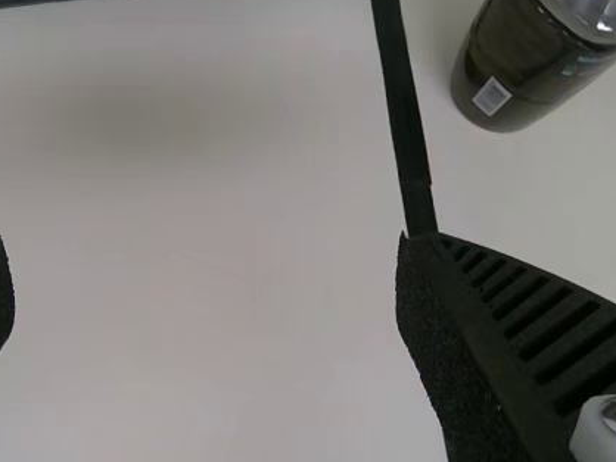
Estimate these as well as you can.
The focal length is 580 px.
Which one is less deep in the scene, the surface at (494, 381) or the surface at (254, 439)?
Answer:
The surface at (494, 381) is closest.
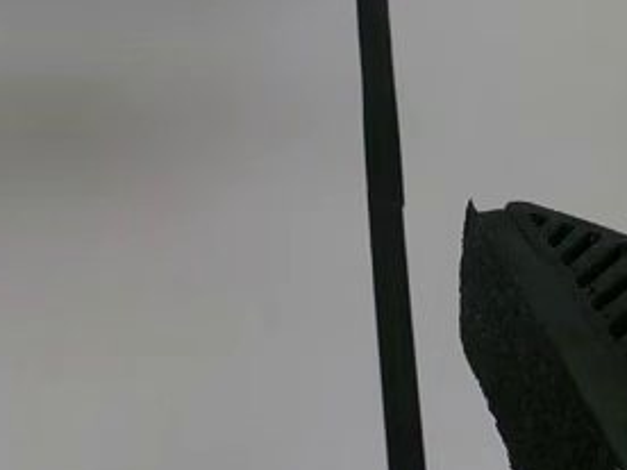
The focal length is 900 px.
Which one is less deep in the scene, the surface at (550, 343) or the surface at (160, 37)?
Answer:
The surface at (550, 343) is closest.
